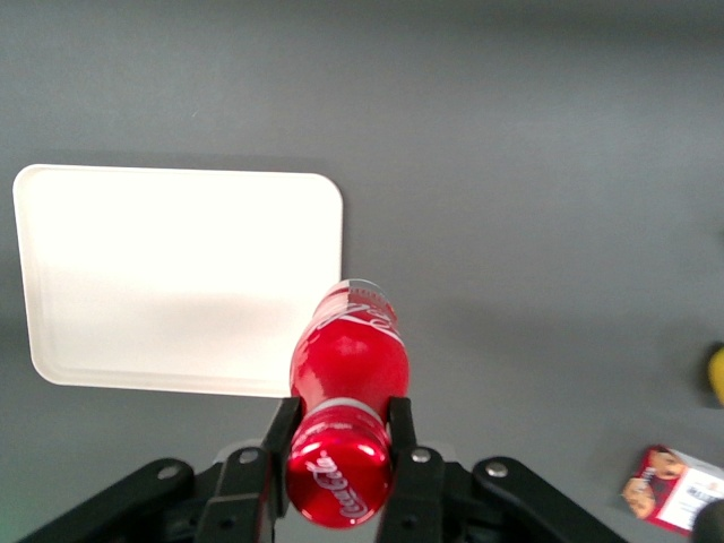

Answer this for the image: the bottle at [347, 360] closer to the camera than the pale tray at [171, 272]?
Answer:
Yes.
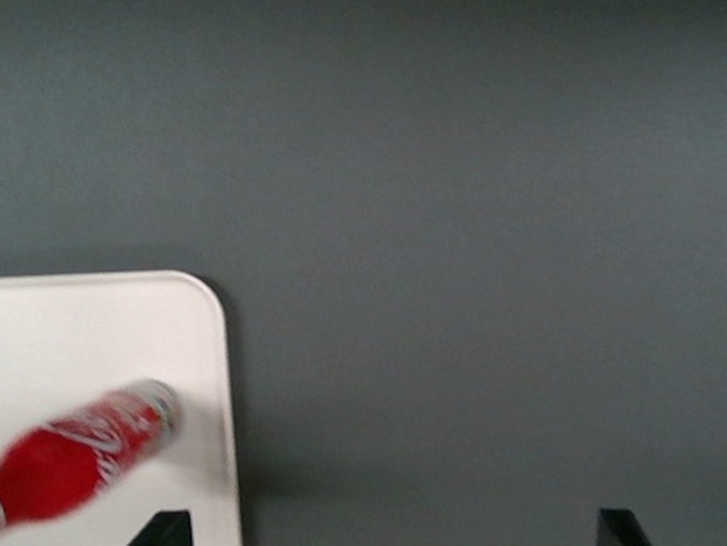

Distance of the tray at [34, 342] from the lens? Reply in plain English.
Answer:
The depth of the tray at [34, 342] is 49.1 centimeters.
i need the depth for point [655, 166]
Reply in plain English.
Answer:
From the lens, point [655, 166] is about 42.9 centimeters away.
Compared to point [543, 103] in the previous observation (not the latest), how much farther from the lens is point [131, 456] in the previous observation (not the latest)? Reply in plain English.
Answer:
The depth offset of point [131, 456] in the previous observation (not the latest) relative to point [543, 103] in the previous observation (not the latest) is 9.1 centimeters.
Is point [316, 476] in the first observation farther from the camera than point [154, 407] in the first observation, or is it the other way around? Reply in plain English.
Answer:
Looking at point [316, 476] in the first observation and point [154, 407] in the first observation, the one further back is point [154, 407] in the first observation.
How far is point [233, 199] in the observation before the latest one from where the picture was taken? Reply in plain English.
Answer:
The range from the camera to point [233, 199] in the observation before the latest one is 49.6 centimeters.
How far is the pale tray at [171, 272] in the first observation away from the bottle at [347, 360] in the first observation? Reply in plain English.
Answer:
From the pale tray at [171, 272] in the first observation to the bottle at [347, 360] in the first observation it is 41.7 centimeters.
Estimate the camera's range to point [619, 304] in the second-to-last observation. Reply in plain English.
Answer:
The depth of point [619, 304] in the second-to-last observation is 50.6 centimeters.
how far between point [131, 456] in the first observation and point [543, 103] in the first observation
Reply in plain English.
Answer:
The distance separating point [131, 456] in the first observation and point [543, 103] in the first observation is roughly 65.8 centimeters.
